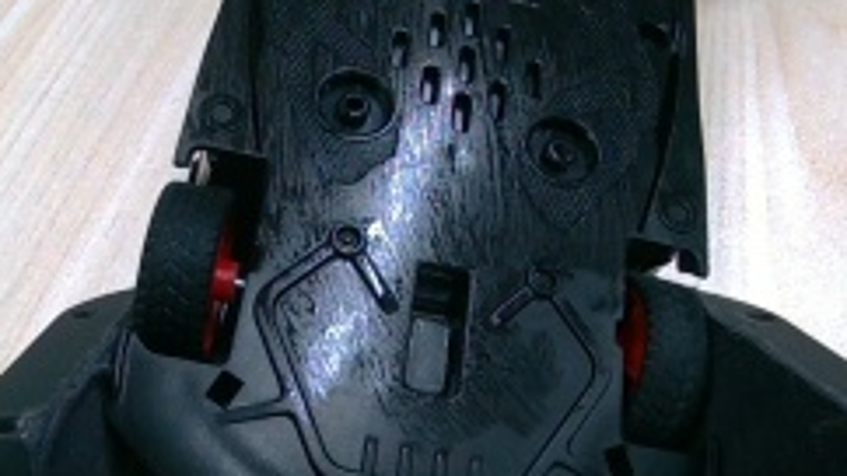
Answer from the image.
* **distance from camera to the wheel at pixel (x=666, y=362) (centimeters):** 8
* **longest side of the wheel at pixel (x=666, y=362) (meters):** 0.02
